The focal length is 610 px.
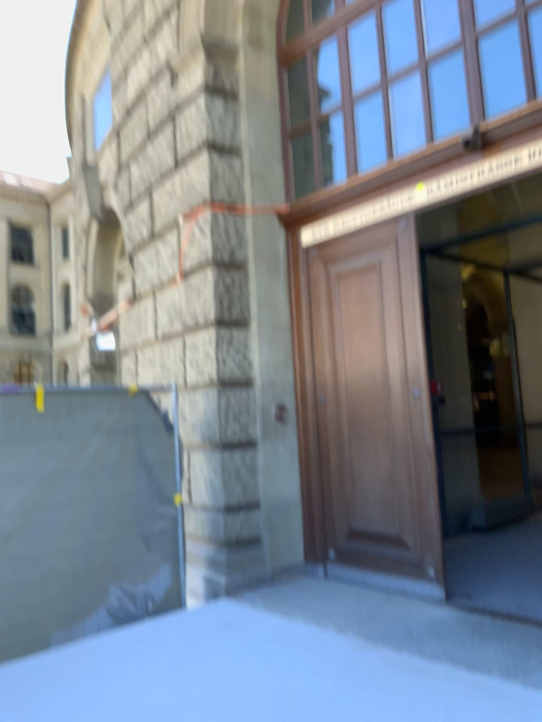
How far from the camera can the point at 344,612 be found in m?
4.18

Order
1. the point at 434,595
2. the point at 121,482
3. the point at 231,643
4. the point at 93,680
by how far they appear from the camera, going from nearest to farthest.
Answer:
the point at 93,680 → the point at 231,643 → the point at 434,595 → the point at 121,482

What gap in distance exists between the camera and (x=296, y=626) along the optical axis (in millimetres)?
3977

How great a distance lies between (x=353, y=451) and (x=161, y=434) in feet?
5.08

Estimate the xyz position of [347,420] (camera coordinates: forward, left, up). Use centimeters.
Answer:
(495, -61, -50)

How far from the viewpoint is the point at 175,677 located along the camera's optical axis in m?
3.30

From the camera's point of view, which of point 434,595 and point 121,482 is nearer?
point 434,595

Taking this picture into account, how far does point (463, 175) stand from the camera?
13.7 feet

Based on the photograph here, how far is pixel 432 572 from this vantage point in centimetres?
435

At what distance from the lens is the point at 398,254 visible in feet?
15.1

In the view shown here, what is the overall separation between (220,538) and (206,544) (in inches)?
5.9

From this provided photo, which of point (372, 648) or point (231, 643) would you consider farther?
point (231, 643)

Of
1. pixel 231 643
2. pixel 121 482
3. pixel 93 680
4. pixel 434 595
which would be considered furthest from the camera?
pixel 121 482

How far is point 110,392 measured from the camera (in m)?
4.68

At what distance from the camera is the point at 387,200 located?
4668 mm

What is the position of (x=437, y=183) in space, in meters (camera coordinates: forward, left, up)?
(4.32, -1.17, 1.24)

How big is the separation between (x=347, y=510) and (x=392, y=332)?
4.88ft

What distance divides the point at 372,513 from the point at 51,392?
102 inches

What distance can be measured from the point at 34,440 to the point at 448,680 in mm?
3002

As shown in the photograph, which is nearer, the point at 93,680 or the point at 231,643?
the point at 93,680

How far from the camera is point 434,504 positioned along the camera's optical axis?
4.43 meters

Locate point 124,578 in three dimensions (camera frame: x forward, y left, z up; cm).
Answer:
(478, 116, -172)

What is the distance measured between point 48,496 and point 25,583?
616 mm
